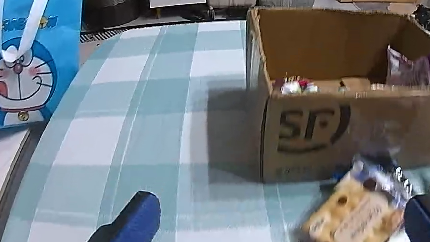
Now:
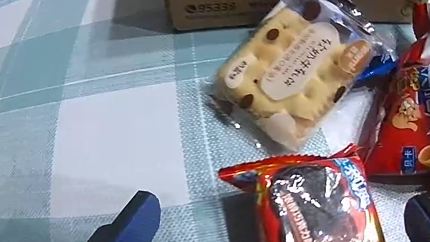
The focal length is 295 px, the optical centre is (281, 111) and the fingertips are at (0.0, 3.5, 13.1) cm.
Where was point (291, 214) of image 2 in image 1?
out of view
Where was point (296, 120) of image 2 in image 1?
out of view
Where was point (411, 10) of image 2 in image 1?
out of view
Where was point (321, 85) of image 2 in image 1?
[374, 239]
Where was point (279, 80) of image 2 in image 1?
[346, 234]
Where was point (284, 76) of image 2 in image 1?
[349, 231]
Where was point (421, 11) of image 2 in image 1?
out of view
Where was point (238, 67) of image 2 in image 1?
[318, 222]
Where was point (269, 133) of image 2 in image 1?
out of view
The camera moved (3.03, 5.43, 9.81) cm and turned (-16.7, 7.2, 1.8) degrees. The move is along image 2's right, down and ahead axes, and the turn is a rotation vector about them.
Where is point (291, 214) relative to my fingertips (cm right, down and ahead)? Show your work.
In image 1: out of view, so can't triangulate
Depth ≈ 12.7 cm
Right of the camera ≈ 0.4 cm
Down from the camera ≈ 4.6 cm
Offset = (right, down, depth) - fingertips = (0.4, 4.6, 12.7) - (0.0, 3.5, 13.1) = (0.4, 1.1, -0.4) cm
Would the fingertips close on that exact spot? maybe
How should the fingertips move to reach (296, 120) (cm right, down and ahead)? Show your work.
In image 1: out of view, so can't triangulate
Depth ≈ 17.4 cm
Right of the camera = (x - centre x) · depth / focal length = (296 - 281) · 17.4 / 295 = 0.9 cm
Down from the camera = (y - centre y) · depth / focal length = (120 - 111) · 17.4 / 295 = 0.5 cm
Offset = (right, down, depth) - fingertips = (0.9, 0.5, 17.4) - (0.0, 3.5, 13.1) = (0.9, -3.0, 4.3) cm
Would the fingertips close on that exact spot? no
